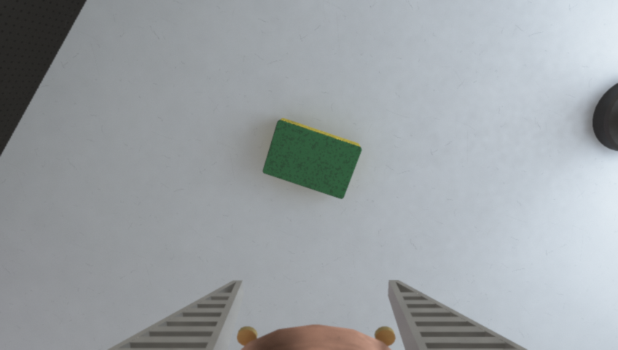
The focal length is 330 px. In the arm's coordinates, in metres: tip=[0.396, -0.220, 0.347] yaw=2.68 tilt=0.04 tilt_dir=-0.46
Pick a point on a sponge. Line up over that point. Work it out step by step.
Sponge: pixel (311, 158)
Where the gripper would land: (323, 157)
Gap right in the picture ≈ -0.015 m
Gap up in the picture ≈ -0.002 m
Picture right, in the arm's axes = (cos(yaw), sin(yaw)) = (cos(2.68), sin(2.68)) = (-0.895, 0.445)
Picture up, in the arm's axes = (-sin(yaw), cos(yaw)) = (-0.445, -0.895)
Move = gap right · picture right + gap up · picture up = -0.015 · (-0.895, 0.445) + (-0.002) · (-0.445, -0.895) = (0.014, -0.005) m
Target = tip + move = (0.396, -0.220) + (0.014, -0.005) = (0.410, -0.225) m
Distance to move = √(0.014² + (-0.005)²) = 0.015 m
Lined up before the move (within 0.02 m)? 0.015 < 0.02, so yes
